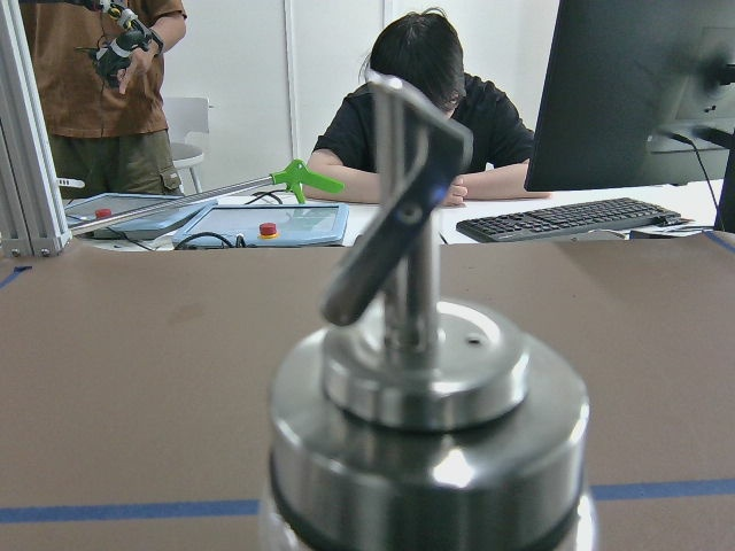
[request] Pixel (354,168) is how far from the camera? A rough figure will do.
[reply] Around 131 centimetres.
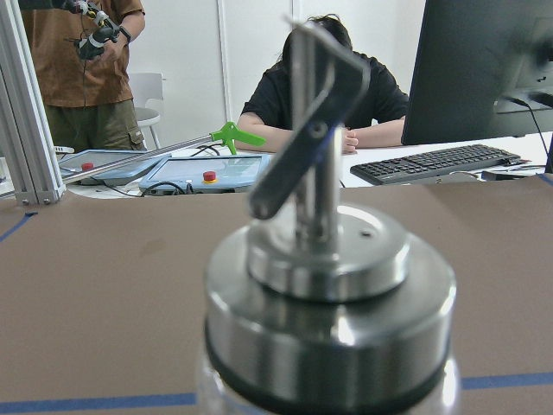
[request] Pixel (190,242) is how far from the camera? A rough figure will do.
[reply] Around 50 centimetres.
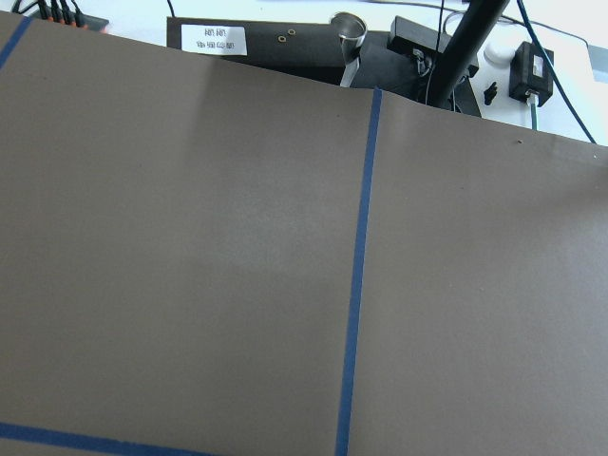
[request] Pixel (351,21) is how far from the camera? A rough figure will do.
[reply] Around 63 centimetres.
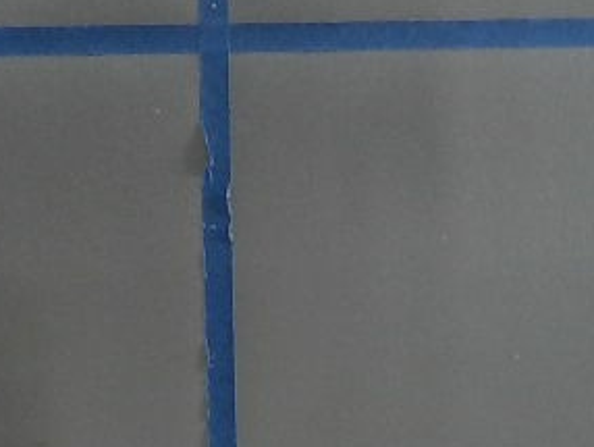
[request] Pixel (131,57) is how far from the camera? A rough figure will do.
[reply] Around 33 centimetres.
